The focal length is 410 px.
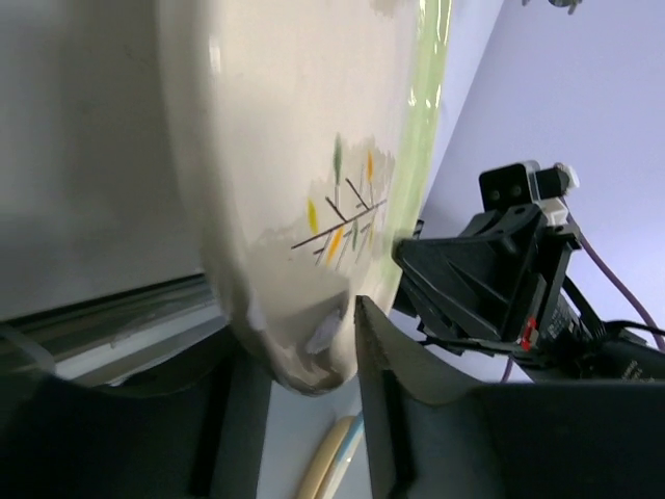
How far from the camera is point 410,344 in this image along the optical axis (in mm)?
97

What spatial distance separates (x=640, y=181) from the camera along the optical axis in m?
0.62

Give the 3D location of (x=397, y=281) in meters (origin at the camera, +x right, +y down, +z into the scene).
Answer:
(0.038, 0.016, 0.231)

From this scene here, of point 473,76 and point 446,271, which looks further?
point 473,76

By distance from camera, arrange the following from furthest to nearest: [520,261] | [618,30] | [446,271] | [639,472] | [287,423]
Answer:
[618,30] > [287,423] > [520,261] > [446,271] > [639,472]

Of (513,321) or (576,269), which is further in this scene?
(576,269)

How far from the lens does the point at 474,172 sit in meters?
0.71

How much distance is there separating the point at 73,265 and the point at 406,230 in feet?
0.54

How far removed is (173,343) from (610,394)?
0.16 m

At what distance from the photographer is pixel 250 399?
10.3 centimetres

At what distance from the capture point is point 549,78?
0.65 metres

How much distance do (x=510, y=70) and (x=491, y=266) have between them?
1.806 feet

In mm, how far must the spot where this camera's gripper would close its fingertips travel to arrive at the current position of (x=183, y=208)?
56

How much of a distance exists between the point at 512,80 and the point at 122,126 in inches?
27.89

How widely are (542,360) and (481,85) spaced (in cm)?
54.8

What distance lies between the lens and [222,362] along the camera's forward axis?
0.09 meters

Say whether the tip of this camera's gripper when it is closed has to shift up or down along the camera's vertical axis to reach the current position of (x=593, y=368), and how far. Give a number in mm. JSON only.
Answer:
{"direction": "down", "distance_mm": 59}

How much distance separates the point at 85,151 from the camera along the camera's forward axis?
9.9 centimetres

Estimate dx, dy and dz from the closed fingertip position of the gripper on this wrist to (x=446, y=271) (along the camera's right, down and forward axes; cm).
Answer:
(7.1, -0.7, 8.2)

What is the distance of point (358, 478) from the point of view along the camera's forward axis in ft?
3.16

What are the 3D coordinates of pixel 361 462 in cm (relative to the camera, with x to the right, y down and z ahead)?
(7.1, 49.5, 95.5)

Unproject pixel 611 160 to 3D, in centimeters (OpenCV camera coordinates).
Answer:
(44.1, -14.4, 63.3)

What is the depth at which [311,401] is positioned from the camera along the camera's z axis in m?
0.46

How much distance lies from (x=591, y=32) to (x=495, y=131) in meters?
0.19

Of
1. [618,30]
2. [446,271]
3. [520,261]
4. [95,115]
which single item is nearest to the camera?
[95,115]

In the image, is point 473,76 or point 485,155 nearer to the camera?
point 473,76

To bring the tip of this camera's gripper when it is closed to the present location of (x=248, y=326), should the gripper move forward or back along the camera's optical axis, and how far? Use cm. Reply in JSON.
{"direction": "back", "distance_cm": 5.2}
